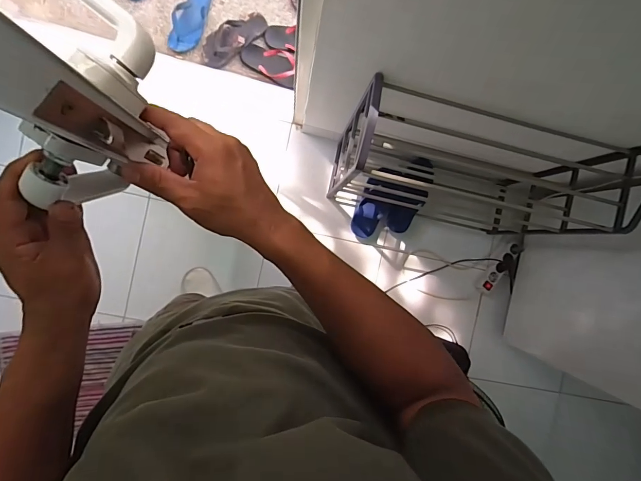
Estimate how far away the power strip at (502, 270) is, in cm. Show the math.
Edge pixels: (519, 243), (488, 292)
Real size: about 20.7 cm
Size in the image = sqrt((519 - 488)^2 + (292 - 243)^2) = 58 px
Focal length: about 380 px
Distance from the camera = focal length * real size / size in the image = 380 * 20.7 / 58 = 135.6 cm
